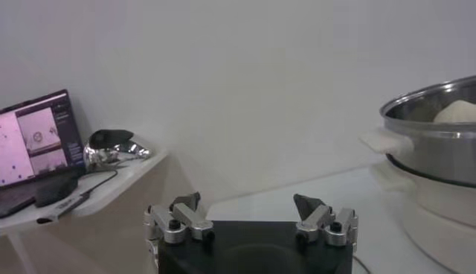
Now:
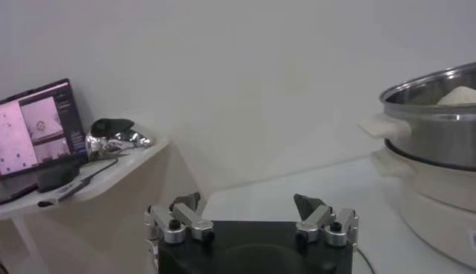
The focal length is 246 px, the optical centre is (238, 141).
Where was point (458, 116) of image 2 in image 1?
[459, 134]
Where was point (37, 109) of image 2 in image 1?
[34, 120]
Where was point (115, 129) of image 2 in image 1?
[114, 140]
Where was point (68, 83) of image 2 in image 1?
[66, 93]
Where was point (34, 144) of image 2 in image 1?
[30, 155]
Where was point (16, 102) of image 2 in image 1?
[13, 113]
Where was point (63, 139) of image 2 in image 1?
[60, 150]
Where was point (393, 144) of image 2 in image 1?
[396, 158]
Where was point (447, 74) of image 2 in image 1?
[445, 88]
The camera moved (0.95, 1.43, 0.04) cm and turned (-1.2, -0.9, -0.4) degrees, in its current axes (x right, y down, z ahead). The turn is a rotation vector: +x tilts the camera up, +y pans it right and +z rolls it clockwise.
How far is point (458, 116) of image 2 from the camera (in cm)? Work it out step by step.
In image 1: (459, 134)
Lens distortion: small
Without the rotation = (459, 134) rotated by (1.2, 0.9, 0.4) degrees = (466, 130)
Parallax in y = 130 - 116 = 14 px
Pixels from centre = 130 - 141 = -11 px
Depth = (focal length × move down - pixels from centre × move ahead) / parallax = (246 × 1.43 - (-11) × 0.04) / 14 = (351.78 - (-0.44)) / 14 = 352.22 / 14 = 25.2 cm
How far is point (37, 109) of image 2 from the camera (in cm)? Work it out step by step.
In image 1: (34, 120)
Lens distortion: small
Without the rotation = (34, 120) rotated by (1.2, 0.9, 0.4) degrees = (40, 114)
Parallax in y = 114 - 109 = 5 px, too small to triangulate
Estimated depth ≈ 76.4 cm
